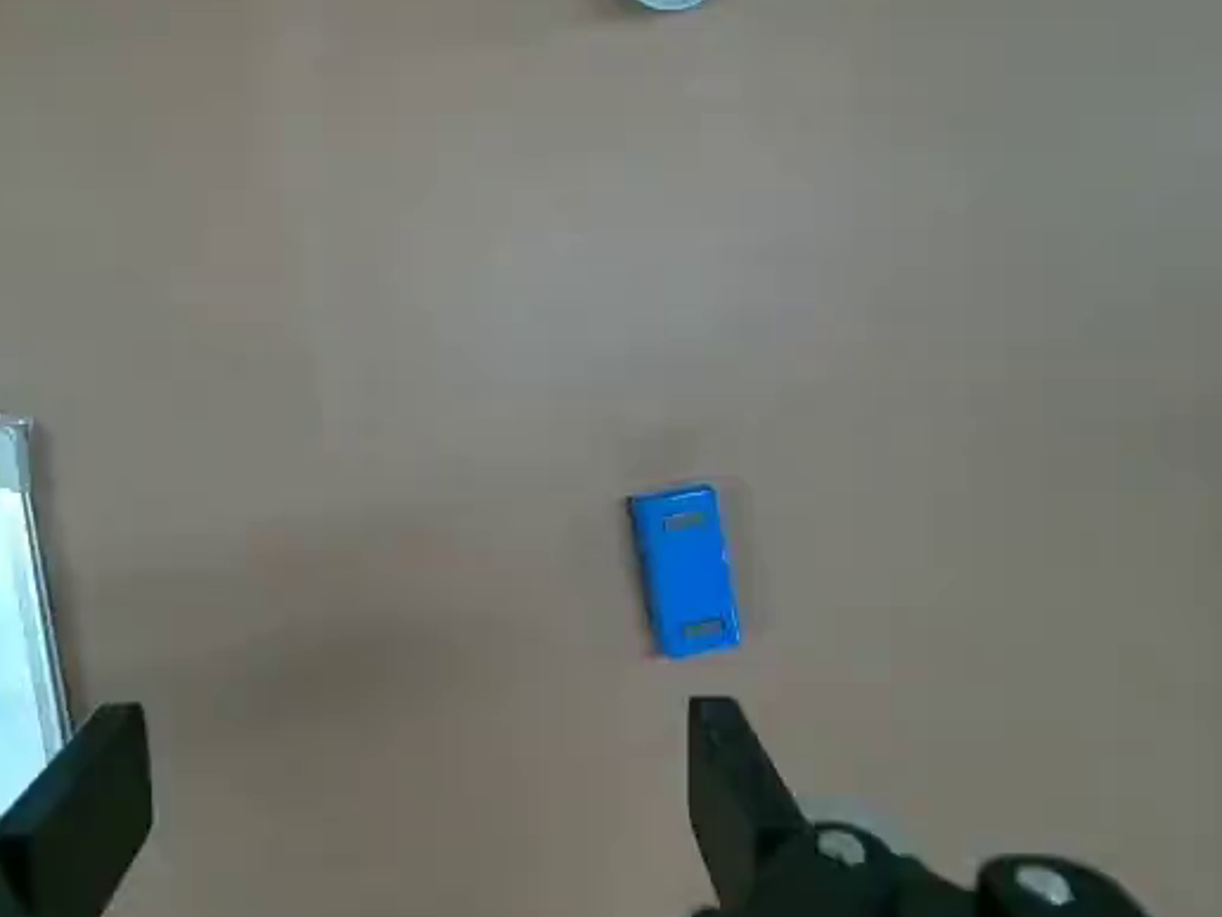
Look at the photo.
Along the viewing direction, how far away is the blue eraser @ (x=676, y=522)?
Depth: 0.600 m.
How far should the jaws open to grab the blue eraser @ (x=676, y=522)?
Something like 0.056 m.
